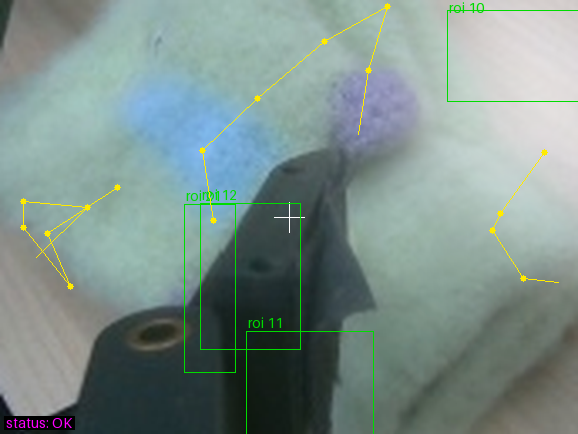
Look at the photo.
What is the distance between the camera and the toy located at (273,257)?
7.3 cm
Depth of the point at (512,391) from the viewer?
13.4 cm
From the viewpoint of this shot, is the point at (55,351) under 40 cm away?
Yes
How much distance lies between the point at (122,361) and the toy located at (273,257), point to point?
1.6 cm
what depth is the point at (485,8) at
16.9 cm
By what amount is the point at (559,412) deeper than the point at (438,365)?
2.2 cm
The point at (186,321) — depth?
7.0 cm
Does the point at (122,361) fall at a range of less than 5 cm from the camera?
No
